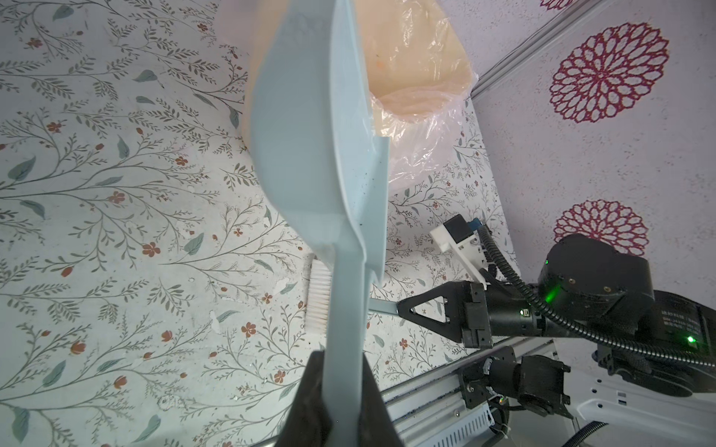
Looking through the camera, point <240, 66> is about 464 mm away.
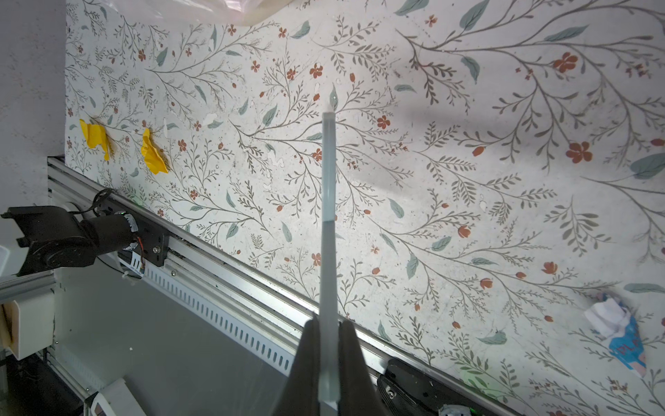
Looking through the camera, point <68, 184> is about 523 mm away.
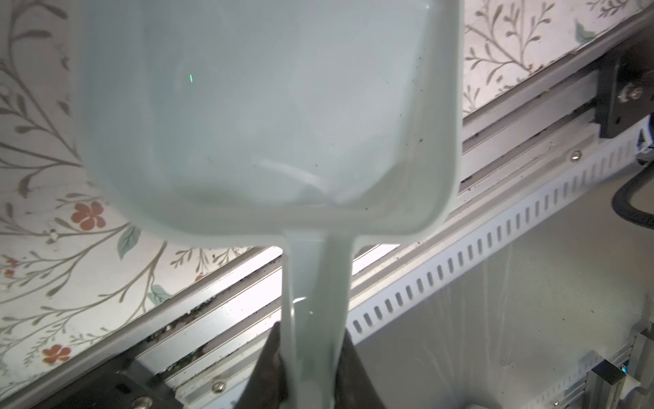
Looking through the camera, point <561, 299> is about 288 mm away.
